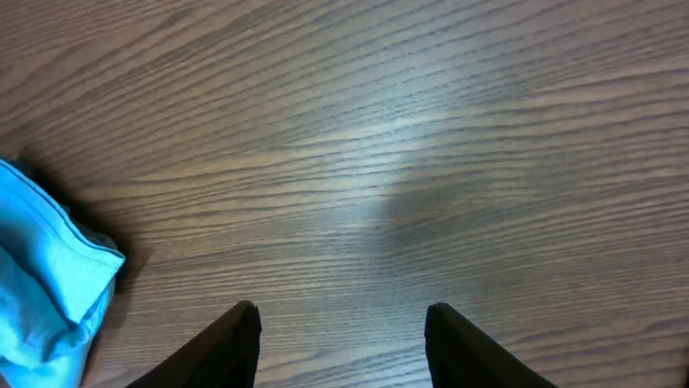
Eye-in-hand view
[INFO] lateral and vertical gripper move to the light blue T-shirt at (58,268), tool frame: 23 centimeters to the left / 10 centimeters down
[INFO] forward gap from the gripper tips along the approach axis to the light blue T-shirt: 15 centimeters
